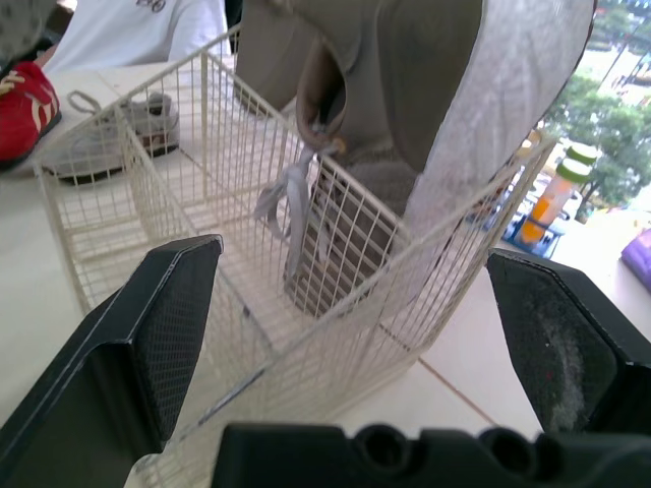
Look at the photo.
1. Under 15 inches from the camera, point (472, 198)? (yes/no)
yes
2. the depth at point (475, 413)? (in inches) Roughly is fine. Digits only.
12
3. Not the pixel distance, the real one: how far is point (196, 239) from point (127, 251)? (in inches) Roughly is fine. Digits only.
12
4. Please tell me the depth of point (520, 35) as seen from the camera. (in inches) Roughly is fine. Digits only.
6
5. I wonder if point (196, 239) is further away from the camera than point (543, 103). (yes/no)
no
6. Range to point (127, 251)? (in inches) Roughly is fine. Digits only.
14
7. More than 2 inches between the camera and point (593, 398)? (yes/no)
yes
